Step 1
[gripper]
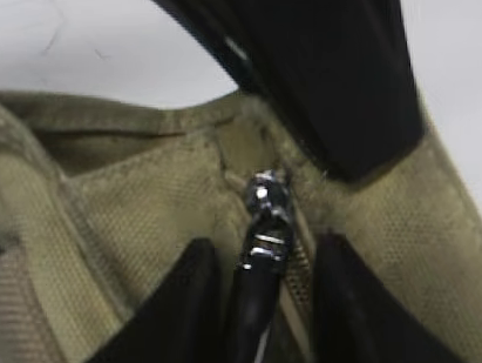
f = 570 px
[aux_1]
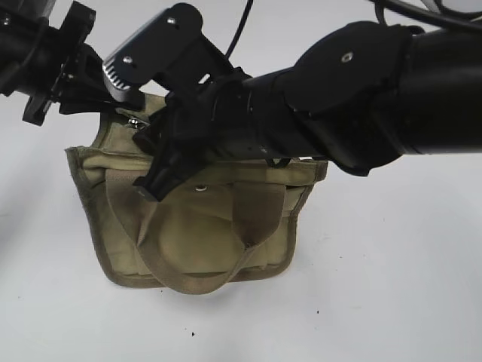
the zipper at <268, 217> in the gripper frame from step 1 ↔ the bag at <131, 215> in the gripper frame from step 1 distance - 1.2 inches.
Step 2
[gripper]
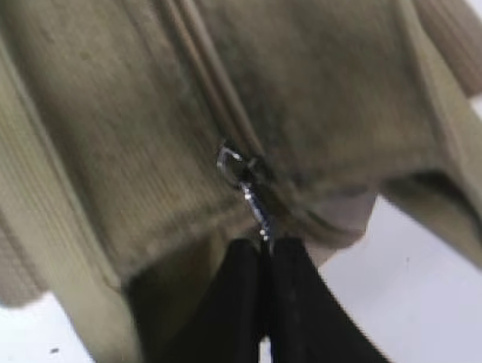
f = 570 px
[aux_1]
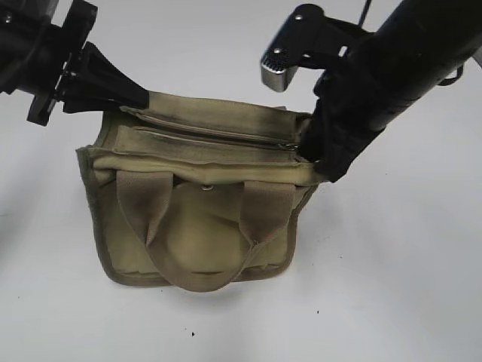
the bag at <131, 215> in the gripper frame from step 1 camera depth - 5.3 inches.
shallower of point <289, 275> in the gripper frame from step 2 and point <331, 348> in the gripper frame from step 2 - Point <331, 348> in the gripper frame from step 2.
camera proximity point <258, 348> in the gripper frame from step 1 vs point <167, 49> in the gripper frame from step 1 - Point <258, 348> in the gripper frame from step 1.
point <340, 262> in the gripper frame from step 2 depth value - 11.5 inches.
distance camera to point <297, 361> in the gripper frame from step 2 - 3.0 inches.
